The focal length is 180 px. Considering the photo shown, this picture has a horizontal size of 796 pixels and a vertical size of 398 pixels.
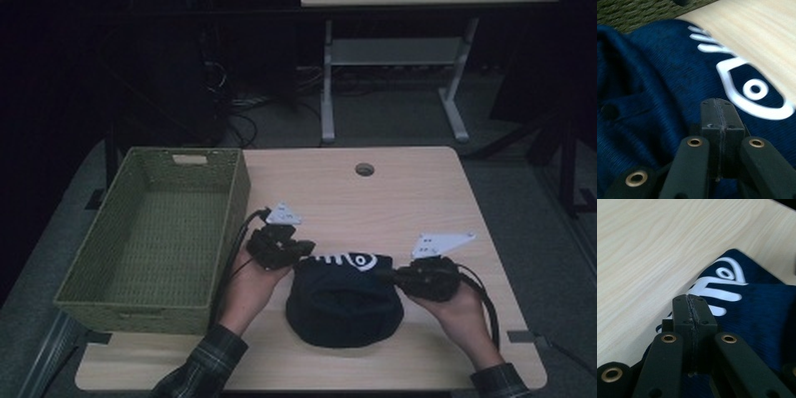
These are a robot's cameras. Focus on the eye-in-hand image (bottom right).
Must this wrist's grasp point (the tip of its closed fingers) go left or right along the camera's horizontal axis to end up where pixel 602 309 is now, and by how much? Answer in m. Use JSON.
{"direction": "left", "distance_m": 0.104}

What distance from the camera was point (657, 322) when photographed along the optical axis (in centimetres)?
20.5

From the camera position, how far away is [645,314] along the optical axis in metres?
0.21

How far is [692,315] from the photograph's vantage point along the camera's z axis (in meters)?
0.09

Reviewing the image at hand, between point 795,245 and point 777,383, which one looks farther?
point 795,245

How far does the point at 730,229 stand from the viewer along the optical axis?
1.069ft

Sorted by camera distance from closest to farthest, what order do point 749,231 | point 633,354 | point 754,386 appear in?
point 754,386, point 633,354, point 749,231

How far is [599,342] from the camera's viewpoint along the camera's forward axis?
0.18 m

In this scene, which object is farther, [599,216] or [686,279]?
[599,216]

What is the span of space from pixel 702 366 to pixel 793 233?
1.169ft

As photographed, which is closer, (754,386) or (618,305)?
(754,386)

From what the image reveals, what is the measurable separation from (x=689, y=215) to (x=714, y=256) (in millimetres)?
103

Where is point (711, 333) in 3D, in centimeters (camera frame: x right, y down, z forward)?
(0.6, 1.6, 8.2)

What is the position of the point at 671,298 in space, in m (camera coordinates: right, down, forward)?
(-0.033, -0.001, 0.226)

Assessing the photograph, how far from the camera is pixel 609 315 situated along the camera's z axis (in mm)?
196

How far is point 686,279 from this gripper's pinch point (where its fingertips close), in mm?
138

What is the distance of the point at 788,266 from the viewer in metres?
0.30

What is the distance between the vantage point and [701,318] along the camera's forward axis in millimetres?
86

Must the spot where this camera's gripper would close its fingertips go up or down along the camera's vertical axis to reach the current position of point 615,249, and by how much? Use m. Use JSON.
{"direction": "up", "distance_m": 0.079}

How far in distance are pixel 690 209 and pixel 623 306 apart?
229 millimetres

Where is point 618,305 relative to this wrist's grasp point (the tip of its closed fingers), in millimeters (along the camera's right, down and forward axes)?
(-87, 1, 91)

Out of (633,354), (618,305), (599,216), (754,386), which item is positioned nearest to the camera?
(754,386)

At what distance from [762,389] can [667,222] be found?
30.0 cm

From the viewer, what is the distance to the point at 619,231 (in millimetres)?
268

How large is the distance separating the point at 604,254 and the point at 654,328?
0.13m

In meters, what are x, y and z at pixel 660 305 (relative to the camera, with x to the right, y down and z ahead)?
(-0.045, 0.009, 0.218)

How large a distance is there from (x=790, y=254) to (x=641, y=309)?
264 mm
